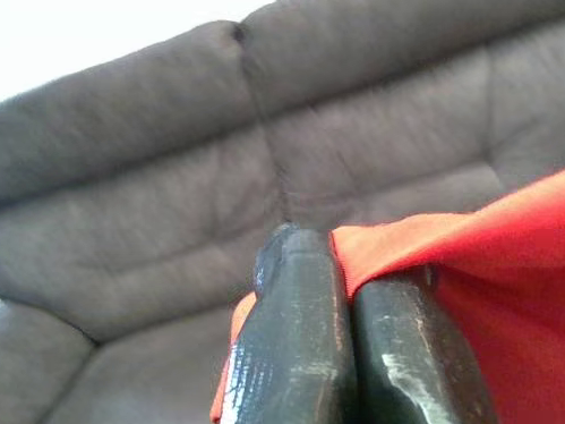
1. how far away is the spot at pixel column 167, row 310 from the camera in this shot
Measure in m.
about 0.895 metres
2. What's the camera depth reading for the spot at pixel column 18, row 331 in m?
about 0.887 metres
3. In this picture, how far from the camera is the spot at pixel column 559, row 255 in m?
about 0.068 metres
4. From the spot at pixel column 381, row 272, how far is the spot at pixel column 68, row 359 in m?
about 0.945 metres
